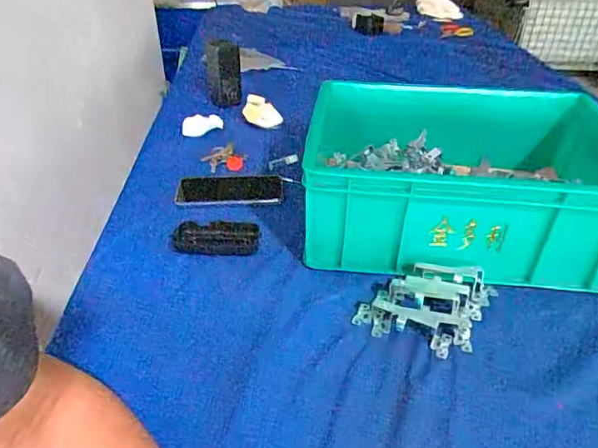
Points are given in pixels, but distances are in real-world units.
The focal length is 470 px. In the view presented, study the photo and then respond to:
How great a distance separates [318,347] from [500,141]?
0.464 metres

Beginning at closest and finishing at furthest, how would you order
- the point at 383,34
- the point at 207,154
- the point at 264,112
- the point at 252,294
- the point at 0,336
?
the point at 0,336 < the point at 252,294 < the point at 207,154 < the point at 264,112 < the point at 383,34

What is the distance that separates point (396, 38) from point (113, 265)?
4.085ft

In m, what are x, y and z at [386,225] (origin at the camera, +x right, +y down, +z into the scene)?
(0.102, 0.002, 0.542)

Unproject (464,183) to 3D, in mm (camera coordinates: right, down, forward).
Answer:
(174, -42, 488)

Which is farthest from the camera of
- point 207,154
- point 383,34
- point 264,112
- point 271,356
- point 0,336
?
point 383,34

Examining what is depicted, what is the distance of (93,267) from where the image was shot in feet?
1.901

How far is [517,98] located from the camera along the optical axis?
70.6 centimetres

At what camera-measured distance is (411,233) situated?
0.552 meters

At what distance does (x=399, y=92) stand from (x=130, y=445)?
0.599 metres

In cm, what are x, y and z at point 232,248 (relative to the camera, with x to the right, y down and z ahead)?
(-8.8, 3.3, 62.0)

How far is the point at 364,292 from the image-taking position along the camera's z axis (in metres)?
0.556

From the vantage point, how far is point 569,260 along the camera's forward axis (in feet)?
1.776

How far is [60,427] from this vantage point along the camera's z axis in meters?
0.343

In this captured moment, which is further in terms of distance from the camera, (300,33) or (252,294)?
(300,33)

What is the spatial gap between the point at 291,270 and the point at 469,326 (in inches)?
8.66

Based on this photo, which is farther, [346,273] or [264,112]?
[264,112]

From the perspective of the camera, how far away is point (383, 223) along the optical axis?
1.775 ft

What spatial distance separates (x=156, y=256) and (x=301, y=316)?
20.7cm

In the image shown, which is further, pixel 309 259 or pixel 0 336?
pixel 309 259

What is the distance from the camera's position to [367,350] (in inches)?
19.92

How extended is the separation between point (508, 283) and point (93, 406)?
1.542ft

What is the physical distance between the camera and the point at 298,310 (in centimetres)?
55.5
